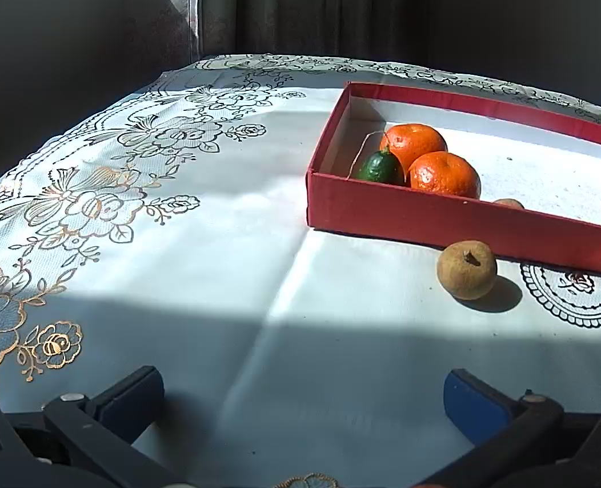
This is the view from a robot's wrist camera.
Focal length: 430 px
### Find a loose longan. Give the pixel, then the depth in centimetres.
x=468, y=270, 17.7 cm

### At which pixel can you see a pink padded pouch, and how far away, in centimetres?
No pink padded pouch in view, so I can't say.

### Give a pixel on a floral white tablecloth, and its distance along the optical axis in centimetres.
x=88, y=206, 25.8 cm

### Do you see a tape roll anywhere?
no

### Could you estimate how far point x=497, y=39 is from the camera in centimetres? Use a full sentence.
Seen from the camera, point x=497, y=39 lies at a depth of 108.9 cm.

